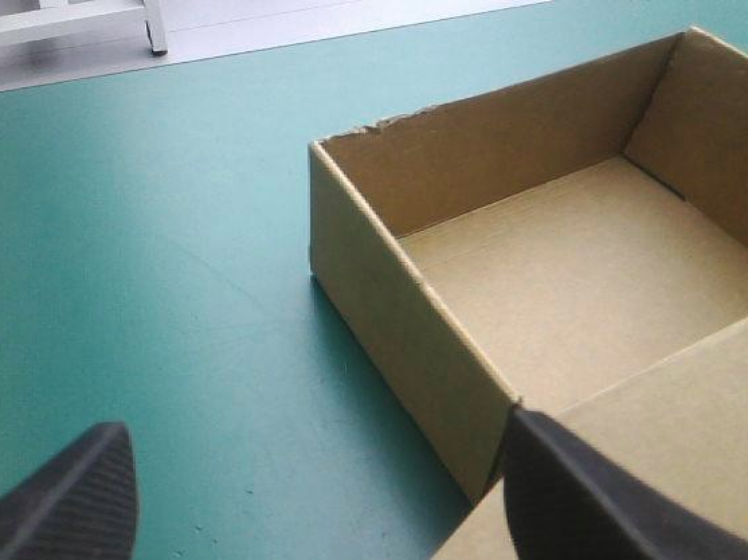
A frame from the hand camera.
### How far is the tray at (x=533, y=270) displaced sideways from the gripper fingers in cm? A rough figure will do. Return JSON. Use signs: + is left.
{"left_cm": -14}

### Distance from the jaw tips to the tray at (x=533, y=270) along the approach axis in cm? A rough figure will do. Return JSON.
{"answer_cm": 31}

